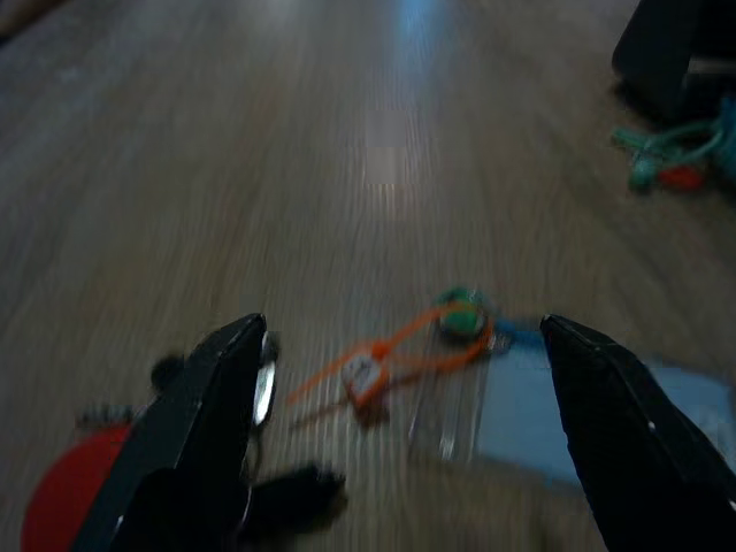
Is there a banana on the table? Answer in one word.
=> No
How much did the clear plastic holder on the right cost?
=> The photo can't show what the holder cost, so I can't tell.
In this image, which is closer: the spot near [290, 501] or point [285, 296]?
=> Of the two, the spot near [290, 501] and point [285, 296], the one nearest the camera is the spot near [290, 501].
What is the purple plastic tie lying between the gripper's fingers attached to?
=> The plastic tie between the fingers is orange, not purple.
